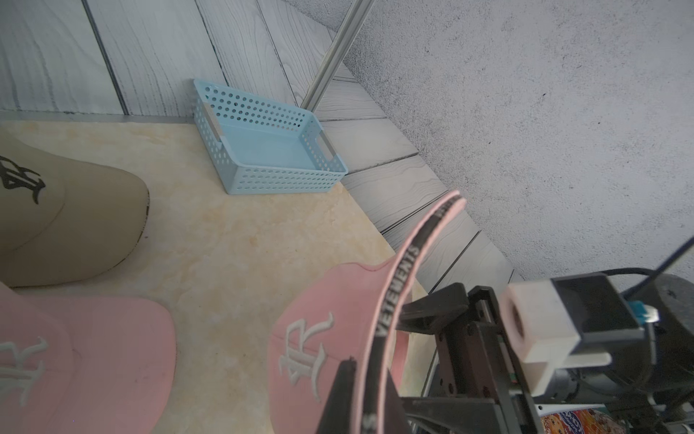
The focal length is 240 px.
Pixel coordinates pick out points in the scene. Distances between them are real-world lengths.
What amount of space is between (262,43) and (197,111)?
0.19 m

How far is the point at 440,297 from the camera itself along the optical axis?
0.637 ft

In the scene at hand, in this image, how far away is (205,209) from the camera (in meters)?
0.41

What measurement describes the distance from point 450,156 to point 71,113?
0.71 meters

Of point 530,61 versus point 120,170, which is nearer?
point 120,170

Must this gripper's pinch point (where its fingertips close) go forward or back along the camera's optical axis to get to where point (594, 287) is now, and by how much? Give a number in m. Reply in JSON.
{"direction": "forward", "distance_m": 0.024}

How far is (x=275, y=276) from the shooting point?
42.6 cm

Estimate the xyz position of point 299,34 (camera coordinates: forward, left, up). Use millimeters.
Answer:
(540, 124, 407)

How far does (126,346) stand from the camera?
0.871 ft

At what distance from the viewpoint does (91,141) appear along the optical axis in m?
0.36

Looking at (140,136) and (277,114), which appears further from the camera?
(277,114)

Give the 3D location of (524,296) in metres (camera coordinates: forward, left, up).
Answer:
(0.124, -0.086, -0.031)

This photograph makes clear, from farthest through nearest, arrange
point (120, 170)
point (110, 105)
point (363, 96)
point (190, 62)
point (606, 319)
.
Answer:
point (363, 96) > point (190, 62) > point (110, 105) > point (120, 170) > point (606, 319)

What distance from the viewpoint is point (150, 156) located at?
40.0 cm

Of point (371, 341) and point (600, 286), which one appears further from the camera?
point (600, 286)

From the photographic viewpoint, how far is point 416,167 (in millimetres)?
651

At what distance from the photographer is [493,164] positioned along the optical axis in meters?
0.57

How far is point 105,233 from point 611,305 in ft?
1.49

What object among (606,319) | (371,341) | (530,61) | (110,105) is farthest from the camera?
(530,61)

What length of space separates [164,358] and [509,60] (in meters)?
0.75

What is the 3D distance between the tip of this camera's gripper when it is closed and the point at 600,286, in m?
0.13

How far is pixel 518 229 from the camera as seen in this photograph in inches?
23.30

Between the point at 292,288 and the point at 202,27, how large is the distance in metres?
0.44

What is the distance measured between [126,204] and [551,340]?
17.28 inches

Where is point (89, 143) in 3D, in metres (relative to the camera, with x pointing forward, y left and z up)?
(0.356, 0.389, 0.120)

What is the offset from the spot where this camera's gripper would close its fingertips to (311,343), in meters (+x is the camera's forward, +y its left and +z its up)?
(0.046, 0.025, -0.011)

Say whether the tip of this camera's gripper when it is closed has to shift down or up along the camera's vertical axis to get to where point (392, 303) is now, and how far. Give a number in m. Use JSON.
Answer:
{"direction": "up", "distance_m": 0.030}
